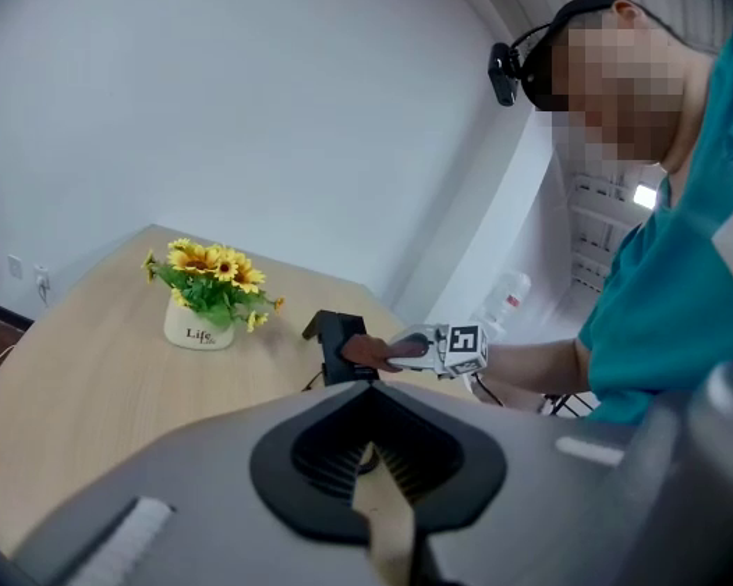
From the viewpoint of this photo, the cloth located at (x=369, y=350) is 0.411 m away.
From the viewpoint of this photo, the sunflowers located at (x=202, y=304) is 0.249 m away.
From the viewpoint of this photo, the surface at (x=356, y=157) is 0.768 m away.
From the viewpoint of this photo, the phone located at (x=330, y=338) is 0.408 m away.
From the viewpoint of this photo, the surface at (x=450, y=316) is 1.254 m away.
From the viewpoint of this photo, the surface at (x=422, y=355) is 0.403 m away.
